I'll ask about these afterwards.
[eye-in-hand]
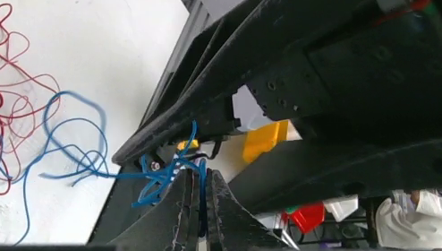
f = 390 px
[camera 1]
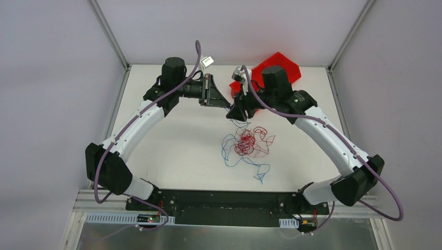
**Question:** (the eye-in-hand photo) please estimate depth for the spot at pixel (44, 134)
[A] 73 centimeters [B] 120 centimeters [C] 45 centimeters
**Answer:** C

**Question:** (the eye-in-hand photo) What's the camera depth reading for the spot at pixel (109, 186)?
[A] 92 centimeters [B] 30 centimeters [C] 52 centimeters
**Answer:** C

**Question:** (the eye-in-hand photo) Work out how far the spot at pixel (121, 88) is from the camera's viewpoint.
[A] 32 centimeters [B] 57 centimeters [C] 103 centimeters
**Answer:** B

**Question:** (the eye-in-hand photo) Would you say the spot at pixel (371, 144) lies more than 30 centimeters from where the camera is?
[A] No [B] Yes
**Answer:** A

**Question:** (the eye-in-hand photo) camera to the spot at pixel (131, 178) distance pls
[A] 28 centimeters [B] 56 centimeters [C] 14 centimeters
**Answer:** B

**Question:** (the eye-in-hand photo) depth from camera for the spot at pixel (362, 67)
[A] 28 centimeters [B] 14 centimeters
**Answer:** B

